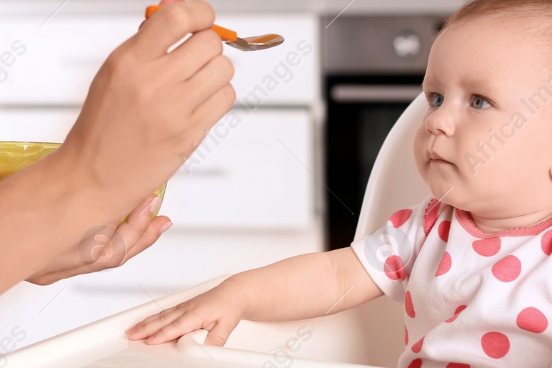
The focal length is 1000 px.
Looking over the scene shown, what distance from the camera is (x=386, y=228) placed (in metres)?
1.04

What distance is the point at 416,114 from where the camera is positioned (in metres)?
1.09

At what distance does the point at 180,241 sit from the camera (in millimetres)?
2344

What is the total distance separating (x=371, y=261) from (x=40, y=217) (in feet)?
1.48

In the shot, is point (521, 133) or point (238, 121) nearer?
point (521, 133)

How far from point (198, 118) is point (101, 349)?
0.19 meters

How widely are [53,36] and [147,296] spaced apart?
2.17ft

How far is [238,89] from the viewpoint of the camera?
7.36 feet

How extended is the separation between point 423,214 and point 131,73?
470 millimetres

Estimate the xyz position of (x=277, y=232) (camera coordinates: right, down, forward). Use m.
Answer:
(0.00, 0.11, 2.33)

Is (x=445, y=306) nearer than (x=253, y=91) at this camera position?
Yes

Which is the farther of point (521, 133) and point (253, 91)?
point (253, 91)

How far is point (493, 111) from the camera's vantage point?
2.96 ft

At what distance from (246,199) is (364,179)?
0.91ft

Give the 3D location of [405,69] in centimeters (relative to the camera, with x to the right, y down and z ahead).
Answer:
(29, -26, 226)

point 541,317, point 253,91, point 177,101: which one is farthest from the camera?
point 253,91

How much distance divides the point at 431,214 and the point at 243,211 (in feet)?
4.32

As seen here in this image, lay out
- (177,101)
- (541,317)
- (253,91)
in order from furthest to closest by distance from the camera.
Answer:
(253,91) → (541,317) → (177,101)

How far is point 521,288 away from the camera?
2.96 ft

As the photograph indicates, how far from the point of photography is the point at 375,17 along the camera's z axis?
7.35 feet

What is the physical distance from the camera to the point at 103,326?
0.76 metres

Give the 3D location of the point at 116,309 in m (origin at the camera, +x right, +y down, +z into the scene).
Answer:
(-0.38, 0.29, 2.39)

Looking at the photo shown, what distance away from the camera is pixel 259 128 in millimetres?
2268
